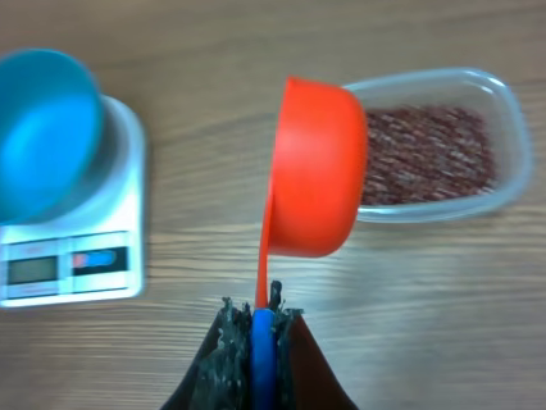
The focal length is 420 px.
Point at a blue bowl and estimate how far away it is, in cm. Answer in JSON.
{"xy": [17, 140], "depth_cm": 43.2}
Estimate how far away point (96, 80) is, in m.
0.493
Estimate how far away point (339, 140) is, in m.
0.120
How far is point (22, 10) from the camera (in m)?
0.555
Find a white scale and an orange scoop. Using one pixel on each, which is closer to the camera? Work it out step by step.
White scale: pixel (68, 258), depth: about 40.6 cm
Orange scoop: pixel (319, 151), depth: about 11.9 cm
Comparison: 11.9 < 40.6
Answer: orange scoop
